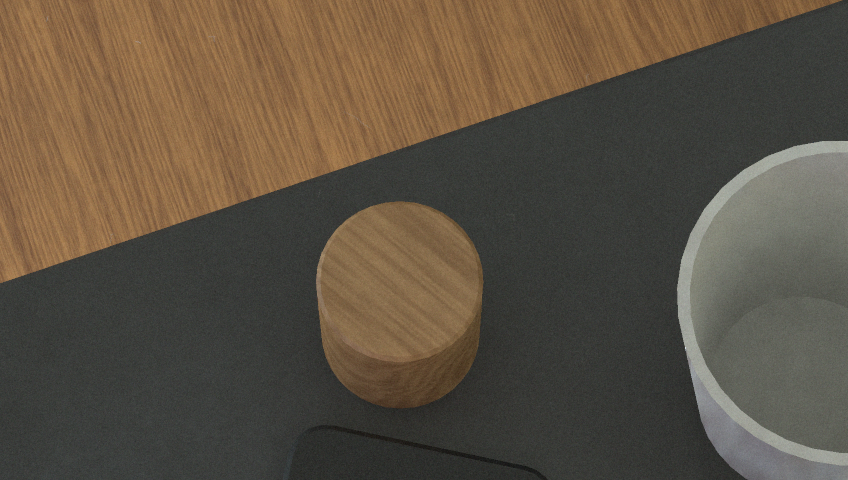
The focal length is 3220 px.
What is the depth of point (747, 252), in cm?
81.6
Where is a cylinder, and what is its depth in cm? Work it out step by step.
Position in the image: (400, 304)
Edges: (318, 304), (481, 304)
Apparent size = 481 - 318 = 163 px
Real size ≈ 4.1 cm
Distance = focal length · real size / apparent size = 3220 · 4.1 / 163 = 81.0 cm
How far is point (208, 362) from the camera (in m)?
0.855
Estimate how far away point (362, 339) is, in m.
0.805
